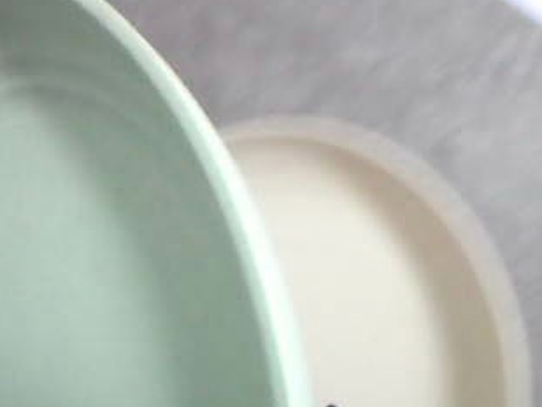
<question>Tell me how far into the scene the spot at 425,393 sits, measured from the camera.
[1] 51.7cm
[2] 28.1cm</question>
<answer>2</answer>
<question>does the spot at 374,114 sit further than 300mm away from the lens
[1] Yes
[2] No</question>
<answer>1</answer>
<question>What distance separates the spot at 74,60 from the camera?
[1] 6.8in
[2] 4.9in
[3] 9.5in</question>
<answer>1</answer>
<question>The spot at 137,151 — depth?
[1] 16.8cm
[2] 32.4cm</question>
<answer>1</answer>
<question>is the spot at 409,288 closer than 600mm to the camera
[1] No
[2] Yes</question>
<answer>2</answer>
